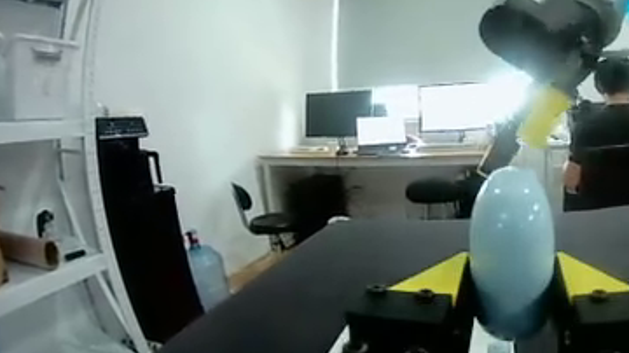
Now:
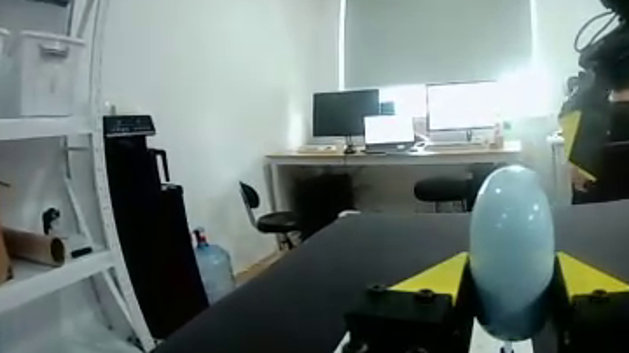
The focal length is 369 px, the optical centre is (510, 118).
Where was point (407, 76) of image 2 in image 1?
[401, 76]
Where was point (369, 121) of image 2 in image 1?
[361, 122]
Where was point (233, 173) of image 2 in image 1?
[225, 175]
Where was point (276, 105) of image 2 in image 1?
[269, 106]
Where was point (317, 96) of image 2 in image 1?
[309, 97]
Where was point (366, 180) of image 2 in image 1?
[358, 182]
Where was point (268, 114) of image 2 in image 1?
[260, 114]
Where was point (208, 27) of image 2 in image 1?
[201, 27]
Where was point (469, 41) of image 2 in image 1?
[462, 41]
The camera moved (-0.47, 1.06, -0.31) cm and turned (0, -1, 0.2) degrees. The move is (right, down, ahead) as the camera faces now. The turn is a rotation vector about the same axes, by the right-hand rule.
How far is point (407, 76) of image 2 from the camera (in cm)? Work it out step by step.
Same point in image 1: (401, 76)
Lens distortion: small
With the camera's turn undone = (401, 76) rotated by (0, 1, -0.2) degrees = (408, 77)
Shift in x = 408 - 407 = 1 px, too small to triangulate
Depth ≈ 271.3 cm
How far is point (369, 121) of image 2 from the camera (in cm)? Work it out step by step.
Same point in image 1: (361, 122)
Lens distortion: too large to triangulate
Depth ≈ 231.1 cm
